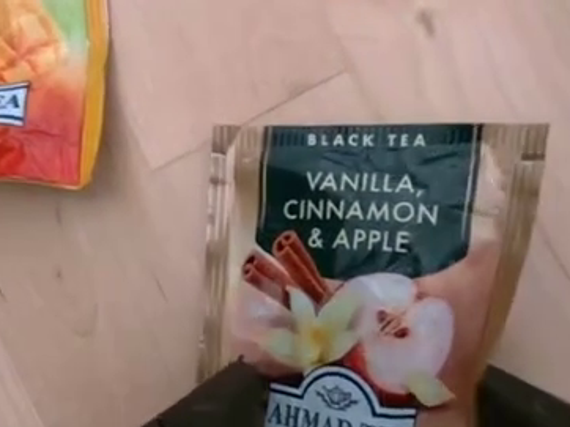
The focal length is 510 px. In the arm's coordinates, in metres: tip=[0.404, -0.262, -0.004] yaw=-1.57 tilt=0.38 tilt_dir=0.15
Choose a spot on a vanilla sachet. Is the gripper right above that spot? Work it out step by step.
Vanilla sachet: pixel (370, 308)
Going straight down, the gripper lands at: (355, 373)
Gap right in the image ~ 0.002 m
Gap up in the image ~ 0.014 m
Image right, in the arm's axes = (cos(yaw), sin(yaw)) = (cos(-1.57), sin(-1.57)) = (0.001, -1.000)
Image up, in the arm's axes = (-sin(yaw), cos(yaw)) = (1.000, 0.001)
Move = gap right * image right + gap up * image up = 0.002 * (0.001, -1.000) + 0.014 * (1.000, 0.001) = (0.014, -0.002) m
Target = tip + move = (0.404, -0.262) + (0.014, -0.002) = (0.418, -0.264) m
Length of the move = sqrt(0.014**2 + (-0.002)**2) = 0.014 m
Lined up (within 0.02 m)? 0.014 < 0.02, so yes
